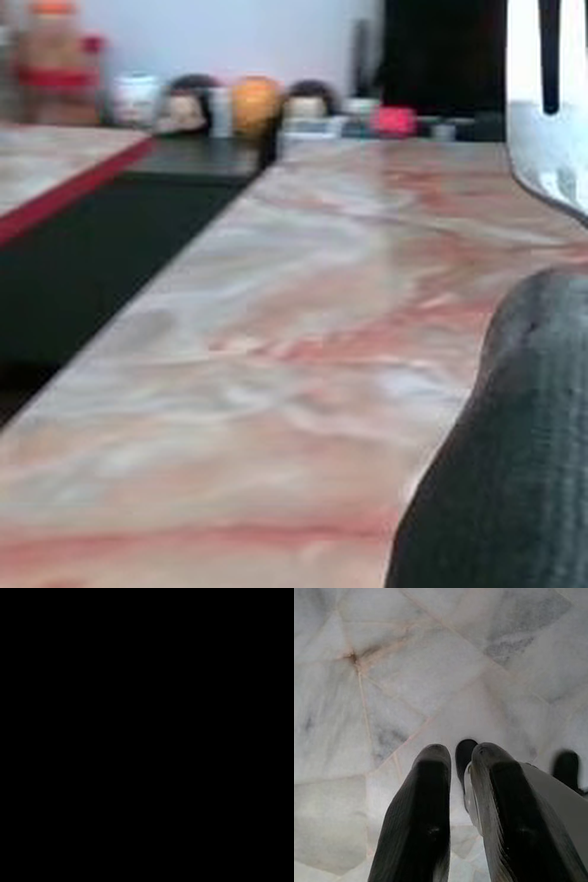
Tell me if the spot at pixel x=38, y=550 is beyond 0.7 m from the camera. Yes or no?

no

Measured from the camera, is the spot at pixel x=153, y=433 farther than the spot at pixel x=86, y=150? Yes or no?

no

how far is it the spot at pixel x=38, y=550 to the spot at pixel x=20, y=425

0.096 m

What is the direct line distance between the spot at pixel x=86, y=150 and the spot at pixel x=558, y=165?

0.893 m

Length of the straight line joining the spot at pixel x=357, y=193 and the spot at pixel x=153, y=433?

0.431 m

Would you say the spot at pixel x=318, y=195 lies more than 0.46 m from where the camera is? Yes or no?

yes

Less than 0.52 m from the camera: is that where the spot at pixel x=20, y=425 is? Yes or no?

yes

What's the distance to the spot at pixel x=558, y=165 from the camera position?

0.118 m

